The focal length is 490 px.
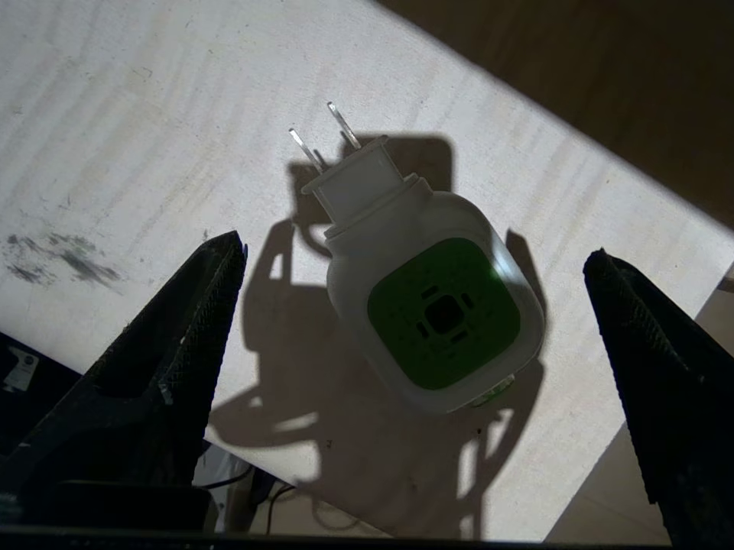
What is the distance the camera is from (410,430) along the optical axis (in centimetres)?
22.5

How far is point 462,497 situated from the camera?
227 mm

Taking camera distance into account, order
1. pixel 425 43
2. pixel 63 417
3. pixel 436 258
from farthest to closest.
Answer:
pixel 425 43 > pixel 436 258 > pixel 63 417

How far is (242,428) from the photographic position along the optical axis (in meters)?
0.22

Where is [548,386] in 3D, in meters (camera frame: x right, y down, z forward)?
(0.082, 0.051, 0.223)

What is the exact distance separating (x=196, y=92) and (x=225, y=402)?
135 mm

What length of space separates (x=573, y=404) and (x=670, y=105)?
0.449 feet

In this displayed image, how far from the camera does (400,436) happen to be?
225 mm

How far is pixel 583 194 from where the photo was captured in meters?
0.21

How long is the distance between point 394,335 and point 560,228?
11.7 centimetres

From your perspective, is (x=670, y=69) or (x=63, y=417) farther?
(x=670, y=69)

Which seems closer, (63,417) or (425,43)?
(63,417)

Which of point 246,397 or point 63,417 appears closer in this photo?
point 63,417

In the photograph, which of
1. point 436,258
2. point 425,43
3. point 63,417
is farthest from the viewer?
point 425,43

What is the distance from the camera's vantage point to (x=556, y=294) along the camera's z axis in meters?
0.22

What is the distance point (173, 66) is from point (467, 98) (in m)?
0.12

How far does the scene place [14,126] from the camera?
20.7 centimetres

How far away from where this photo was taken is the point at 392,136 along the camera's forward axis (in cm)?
20.8

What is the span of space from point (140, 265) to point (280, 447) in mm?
102

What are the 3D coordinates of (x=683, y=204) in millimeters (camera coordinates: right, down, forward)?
(138, -31, 212)

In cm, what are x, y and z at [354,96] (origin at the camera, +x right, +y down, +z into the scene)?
(-0.6, -7.5, 20.5)

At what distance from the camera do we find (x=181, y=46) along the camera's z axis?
0.665 feet
